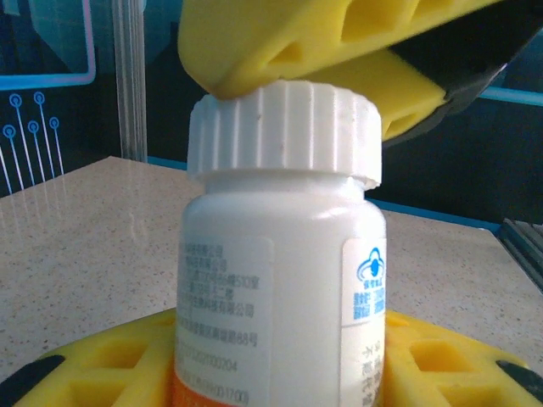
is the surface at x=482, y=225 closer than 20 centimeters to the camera no
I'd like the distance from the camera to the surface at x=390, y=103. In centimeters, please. around 9.5 centimeters
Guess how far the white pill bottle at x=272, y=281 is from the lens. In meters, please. around 0.053 meters
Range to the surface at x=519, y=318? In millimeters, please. around 345 millimeters
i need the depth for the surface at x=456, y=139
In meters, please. around 0.557 meters
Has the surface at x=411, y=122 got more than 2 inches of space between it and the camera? yes
